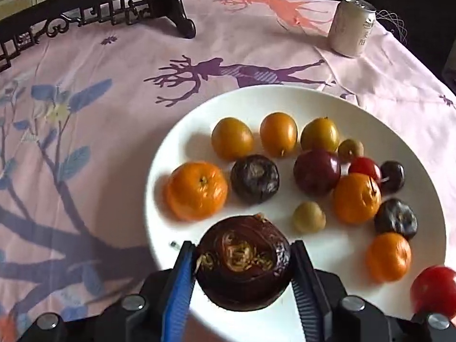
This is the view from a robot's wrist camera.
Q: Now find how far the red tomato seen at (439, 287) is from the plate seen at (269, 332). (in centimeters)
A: 11.1 cm
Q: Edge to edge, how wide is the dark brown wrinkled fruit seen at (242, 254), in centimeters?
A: 3.5 cm
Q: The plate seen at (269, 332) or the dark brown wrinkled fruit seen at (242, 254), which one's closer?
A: The dark brown wrinkled fruit
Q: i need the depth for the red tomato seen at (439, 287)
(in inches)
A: 4.2 in
